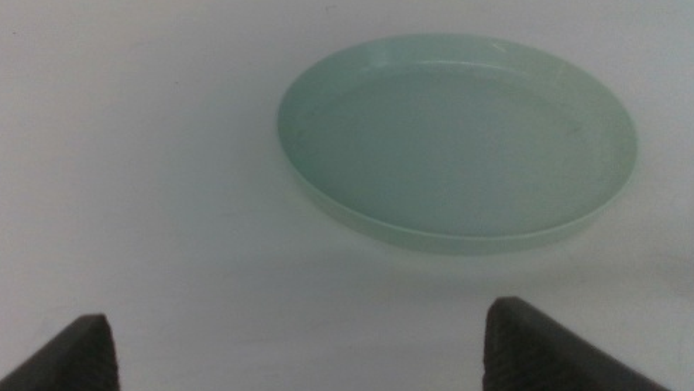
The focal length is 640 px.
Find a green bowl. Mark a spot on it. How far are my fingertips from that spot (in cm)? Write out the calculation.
Where the fingertips would meet: at (304, 356), depth ≈ 11.9 cm
Green bowl: at (460, 144), depth ≈ 35.8 cm
Ahead = object depth − fingertip depth = 35.8 − 11.9 = 23.9 cm
Right of the fingertips ≈ 9.5 cm
Down from the fingertips ≈ -5.6 cm
Straight-line distance = √(ahead² + right² + down²) = √(23.9² + 9.5² + (-5.6)²) = 26.3 cm
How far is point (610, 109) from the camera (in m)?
0.365
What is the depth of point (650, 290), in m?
0.277
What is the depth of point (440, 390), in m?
0.247
